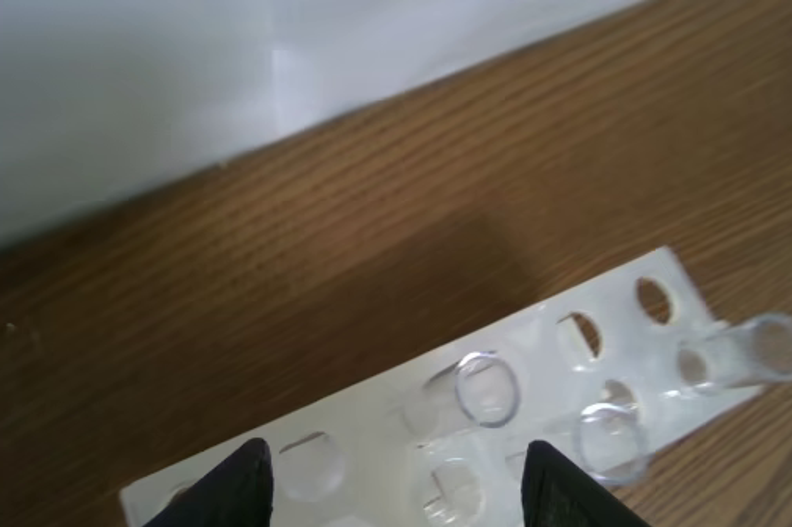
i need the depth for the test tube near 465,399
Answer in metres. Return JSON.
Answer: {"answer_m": 0.148}
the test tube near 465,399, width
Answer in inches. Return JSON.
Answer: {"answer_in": 0.7}
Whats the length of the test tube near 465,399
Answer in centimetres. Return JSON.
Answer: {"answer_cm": 3.5}
